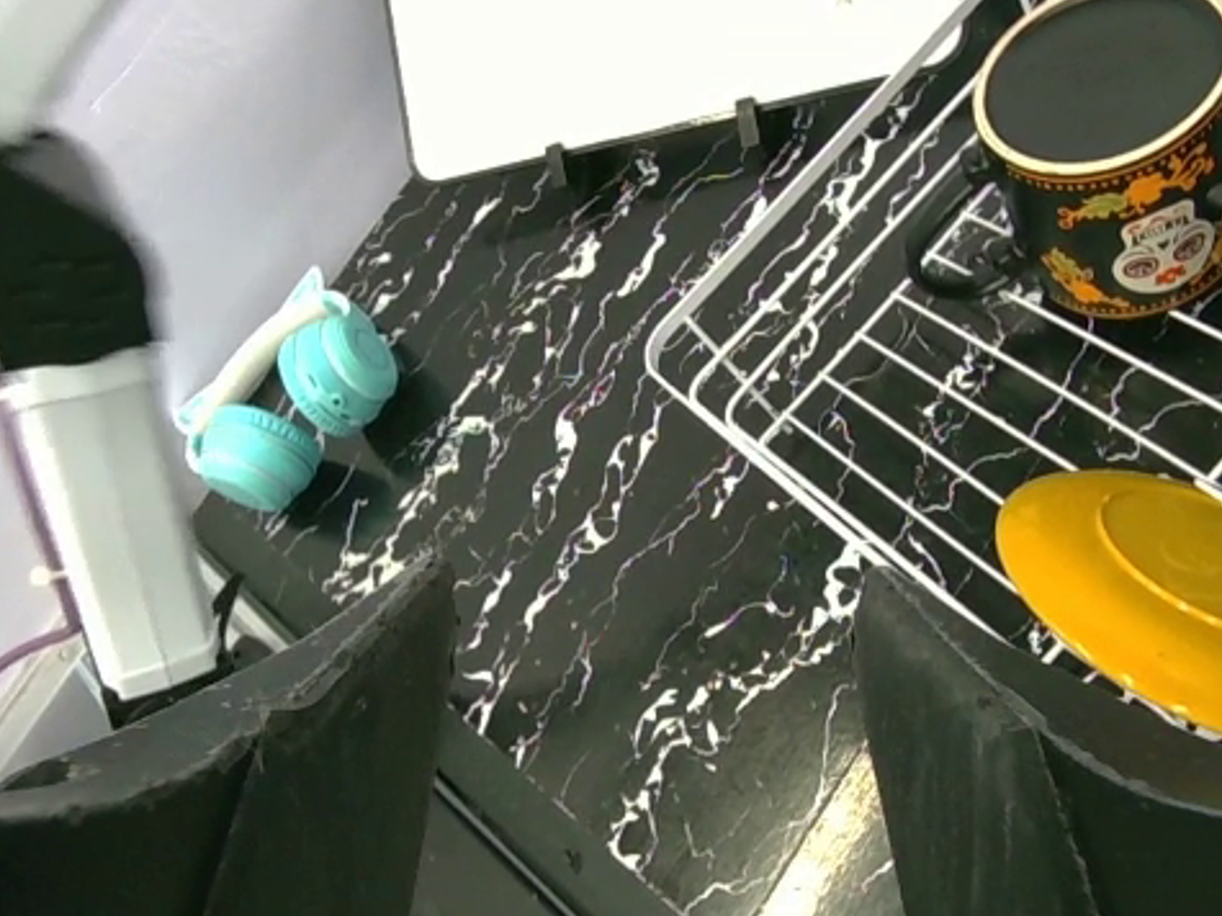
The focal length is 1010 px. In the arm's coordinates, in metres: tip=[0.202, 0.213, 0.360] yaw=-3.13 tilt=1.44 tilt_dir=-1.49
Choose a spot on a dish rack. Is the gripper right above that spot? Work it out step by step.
Dish rack: pixel (893, 407)
Where the gripper would land: (1048, 899)
Gap right in the picture ≈ -0.030 m
Gap up in the picture ≈ 0.247 m
Picture right, in the arm's axes = (cos(yaw), sin(yaw)) = (cos(-3.13), sin(-3.13)) = (-1.000, -0.012)
Picture up, in the arm's axes = (-sin(yaw), cos(yaw)) = (0.012, -1.000)
Move = gap right · picture right + gap up · picture up = -0.030 · (-1.000, -0.012) + 0.247 · (0.012, -1.000) = (0.033, -0.247) m
Goal = tip + move = (0.202, 0.213) + (0.033, -0.247) = (0.235, -0.034) m
Distance to move = √(0.033² + (-0.247)²) = 0.249 m
Lined up (within 0.02 m)? 0.249 ≥ 0.02, so no
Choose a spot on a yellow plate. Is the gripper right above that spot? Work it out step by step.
Yellow plate: pixel (1187, 600)
Where the gripper would land: (1048, 899)
Gap right in the picture ≈ 0.078 m
Gap up in the picture ≈ 0.072 m
Picture right, in the arm's axes = (cos(yaw), sin(yaw)) = (cos(-3.13), sin(-3.13)) = (-1.000, -0.012)
Picture up, in the arm's axes = (-sin(yaw), cos(yaw)) = (0.012, -1.000)
Move = gap right · picture right + gap up · picture up = 0.078 · (-1.000, -0.012) + 0.072 · (0.012, -1.000) = (-0.077, -0.073) m
Goal = tip + move = (0.202, 0.213) + (-0.077, -0.073) = (0.125, 0.140) m
Distance to move = √((-0.077)² + (-0.073)²) = 0.106 m
Lined up (within 0.02 m)? 0.106 ≥ 0.02, so no
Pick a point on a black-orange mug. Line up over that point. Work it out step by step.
Black-orange mug: pixel (1112, 119)
Where the gripper would land: (1048, 899)
Gap right in the picture ≈ 0.102 m
Gap up in the picture ≈ 0.263 m
Picture right, in the arm's axes = (cos(yaw), sin(yaw)) = (cos(-3.13), sin(-3.13)) = (-1.000, -0.012)
Picture up, in the arm's axes = (-sin(yaw), cos(yaw)) = (0.012, -1.000)
Move = gap right · picture right + gap up · picture up = 0.102 · (-1.000, -0.012) + 0.263 · (0.012, -1.000) = (-0.099, -0.264) m
Goal = tip + move = (0.202, 0.213) + (-0.099, -0.264) = (0.103, -0.051) m
Distance to move = √((-0.099)² + (-0.264)²) = 0.282 m
Lined up before the move (within 0.02 m)? 0.282 ≥ 0.02, so no
